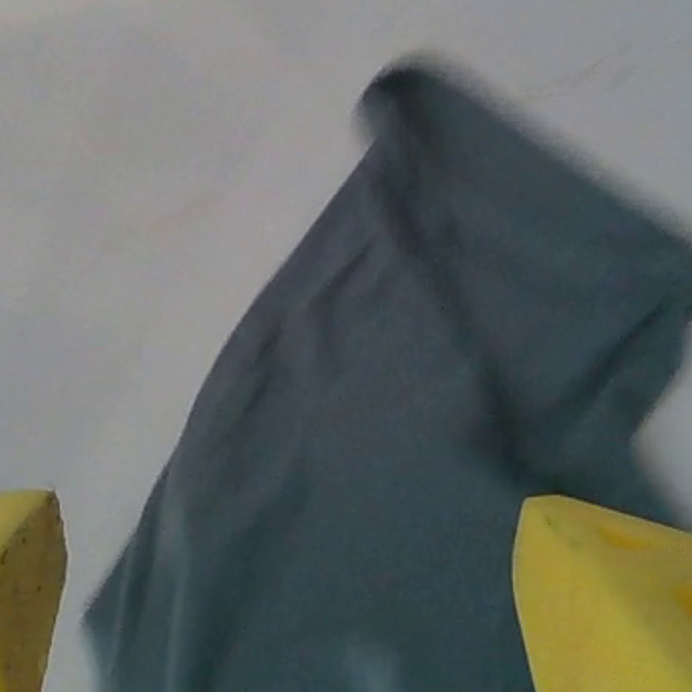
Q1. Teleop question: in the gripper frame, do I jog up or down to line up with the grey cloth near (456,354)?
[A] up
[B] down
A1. [B]

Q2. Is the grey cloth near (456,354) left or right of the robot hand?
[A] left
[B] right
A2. [B]

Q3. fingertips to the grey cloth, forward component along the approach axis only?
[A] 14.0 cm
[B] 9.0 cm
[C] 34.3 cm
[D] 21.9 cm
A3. [D]

